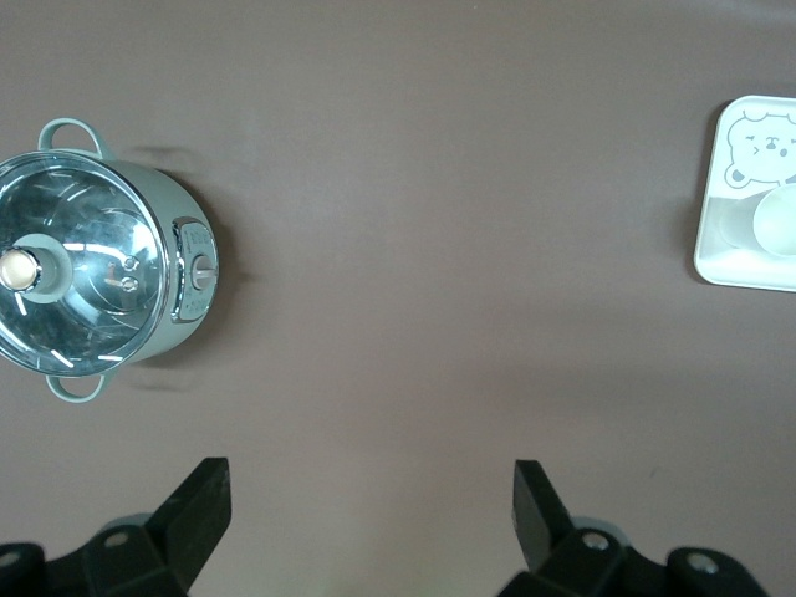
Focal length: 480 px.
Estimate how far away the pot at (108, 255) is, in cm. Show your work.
True size ≈ 25.7 cm
Edges: (108, 149), (108, 382)
Size in pixels = 382 - 149 = 233 px
Depth = focal length * true size / size in pixels = 480 * 25.7 / 233 = 52.9 cm
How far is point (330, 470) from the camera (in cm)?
66.2
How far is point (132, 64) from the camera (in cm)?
60.8
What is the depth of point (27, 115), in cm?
62.5
